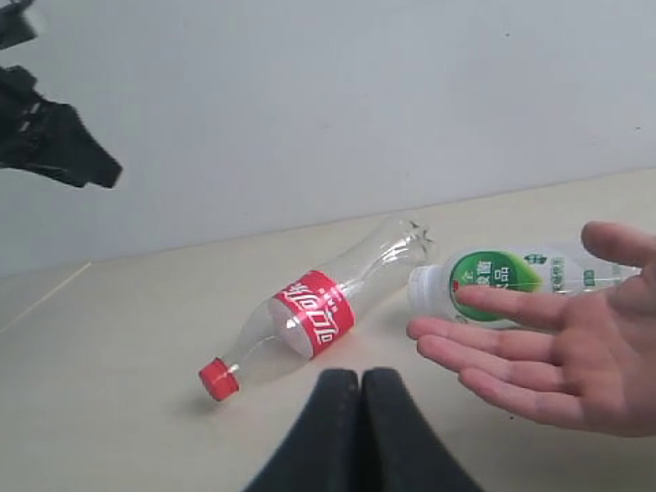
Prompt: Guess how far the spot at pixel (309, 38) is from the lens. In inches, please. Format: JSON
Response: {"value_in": 28.7}

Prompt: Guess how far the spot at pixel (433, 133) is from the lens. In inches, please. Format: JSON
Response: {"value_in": 28.9}

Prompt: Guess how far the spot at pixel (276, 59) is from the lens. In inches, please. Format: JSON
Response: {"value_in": 29.8}

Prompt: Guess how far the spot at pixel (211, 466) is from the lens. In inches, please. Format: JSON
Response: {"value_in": 20.3}

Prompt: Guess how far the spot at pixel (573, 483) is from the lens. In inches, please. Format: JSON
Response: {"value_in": 14.7}

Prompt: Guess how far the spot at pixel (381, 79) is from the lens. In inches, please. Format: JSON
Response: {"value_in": 28.5}

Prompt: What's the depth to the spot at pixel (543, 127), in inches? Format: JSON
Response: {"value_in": 26.9}

